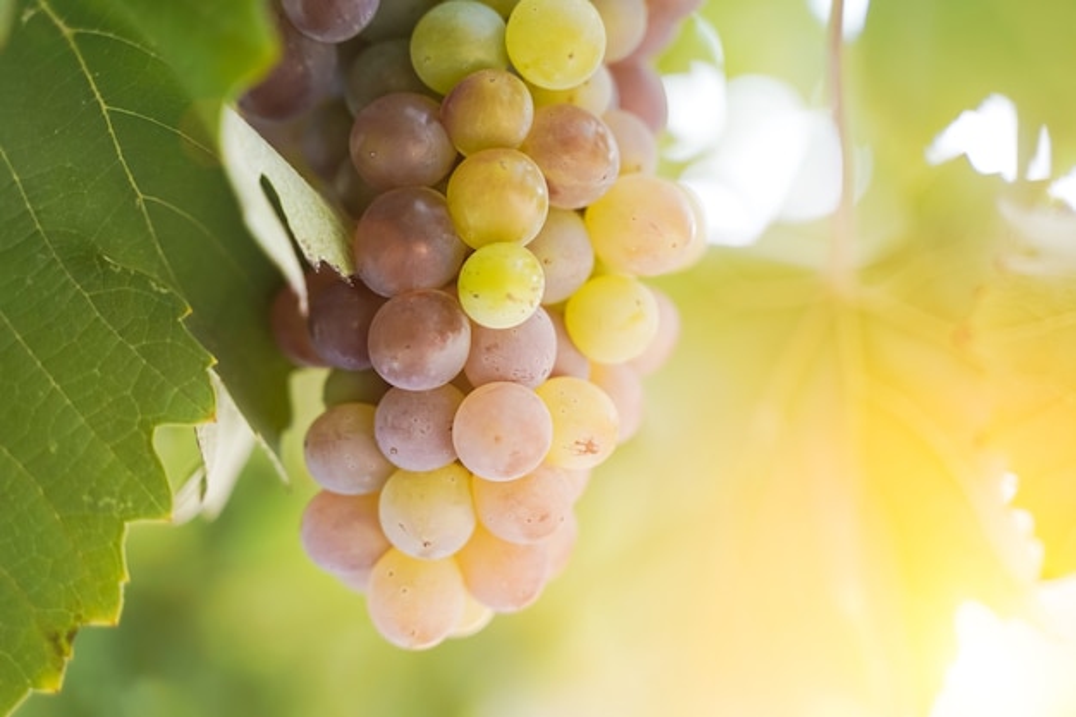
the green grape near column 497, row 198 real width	15 mm
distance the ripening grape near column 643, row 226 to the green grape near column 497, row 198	32 mm
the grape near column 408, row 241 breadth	16 mm
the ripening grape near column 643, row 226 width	16 mm
